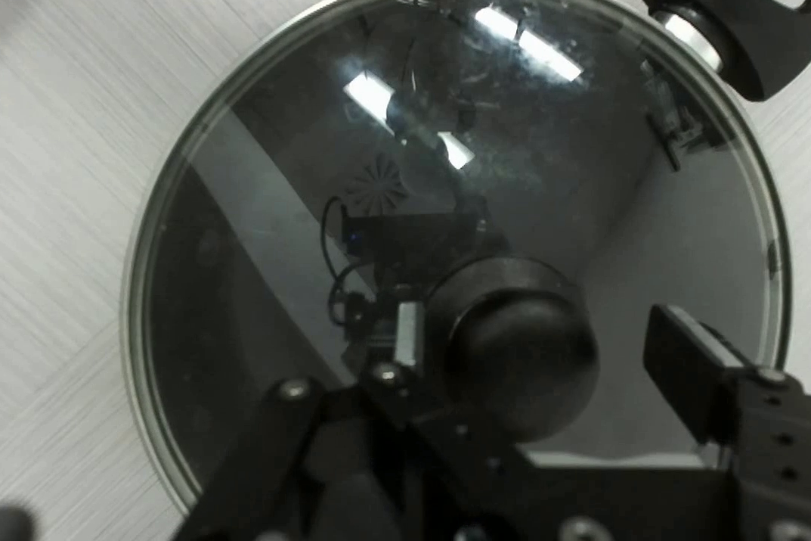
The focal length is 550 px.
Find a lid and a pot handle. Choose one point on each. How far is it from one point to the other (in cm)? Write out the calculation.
Lid: pixel (507, 129), depth ≈ 18.5 cm
Pot handle: pixel (766, 35), depth ≈ 20.4 cm
Gap across the image ≈ 10.5 cm
Depth gap = 20.4 − 18.5 = 1.9 cm
Straight-line distance = √(gap across the image² + depth gap²) = √(10.5² + 1.9²) = 10.7 cm
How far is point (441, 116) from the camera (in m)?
0.18
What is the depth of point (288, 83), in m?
0.18
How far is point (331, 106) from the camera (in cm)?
18.2
